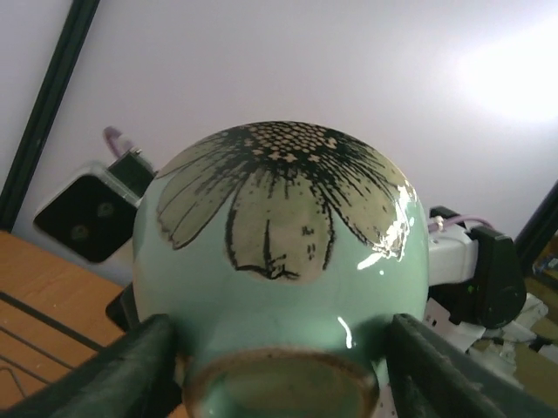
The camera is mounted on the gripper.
nearer to lens (the spot at pixel column 106, row 20 / the spot at pixel column 362, row 193): the spot at pixel column 362, row 193
the spot at pixel column 53, row 238 camera distance: 17.4 cm
the spot at pixel column 127, row 363 depth: 7.1 cm
camera depth of the spot at pixel column 206, row 305: 9.0 cm
